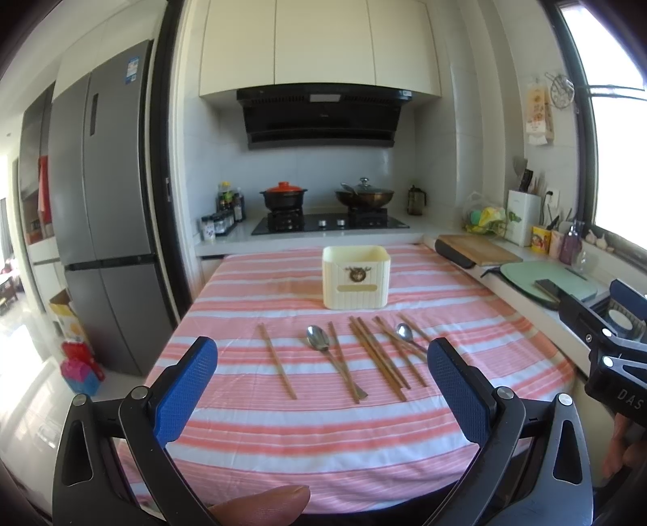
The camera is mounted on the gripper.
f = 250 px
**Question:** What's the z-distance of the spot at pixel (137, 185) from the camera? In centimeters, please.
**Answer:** 80.8

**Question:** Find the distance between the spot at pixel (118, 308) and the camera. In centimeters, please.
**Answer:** 100.2

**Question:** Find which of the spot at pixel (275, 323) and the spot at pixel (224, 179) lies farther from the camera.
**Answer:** spot at pixel (224, 179)

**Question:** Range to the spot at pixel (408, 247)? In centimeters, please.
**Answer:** 104.8

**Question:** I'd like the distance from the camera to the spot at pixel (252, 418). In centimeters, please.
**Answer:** 31.6

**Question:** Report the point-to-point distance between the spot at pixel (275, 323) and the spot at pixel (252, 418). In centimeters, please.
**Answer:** 26.3

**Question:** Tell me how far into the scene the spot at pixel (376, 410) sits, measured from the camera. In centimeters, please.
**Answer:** 32.7

